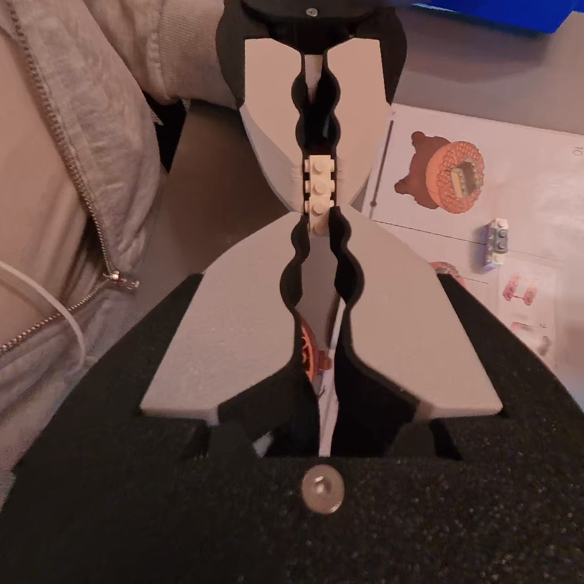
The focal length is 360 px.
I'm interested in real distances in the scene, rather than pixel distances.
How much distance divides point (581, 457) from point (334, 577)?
1.67 inches

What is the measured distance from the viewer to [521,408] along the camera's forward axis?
6.3 cm

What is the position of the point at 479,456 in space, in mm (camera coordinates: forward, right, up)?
(58, 30, -25)

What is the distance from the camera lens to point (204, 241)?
276 mm

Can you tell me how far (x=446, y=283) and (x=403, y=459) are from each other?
4.6 centimetres

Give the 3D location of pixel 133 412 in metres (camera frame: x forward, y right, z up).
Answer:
(0.069, -0.027, -0.020)

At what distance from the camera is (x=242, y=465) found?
5.7 centimetres

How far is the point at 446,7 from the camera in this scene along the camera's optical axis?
0.25 metres

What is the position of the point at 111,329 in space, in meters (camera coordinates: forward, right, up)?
(0.274, -0.126, -0.023)

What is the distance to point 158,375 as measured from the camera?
0.244 feet

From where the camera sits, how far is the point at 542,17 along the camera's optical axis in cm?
22.3

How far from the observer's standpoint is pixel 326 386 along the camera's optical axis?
253mm

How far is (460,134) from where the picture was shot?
248mm

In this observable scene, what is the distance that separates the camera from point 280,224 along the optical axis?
0.371 feet
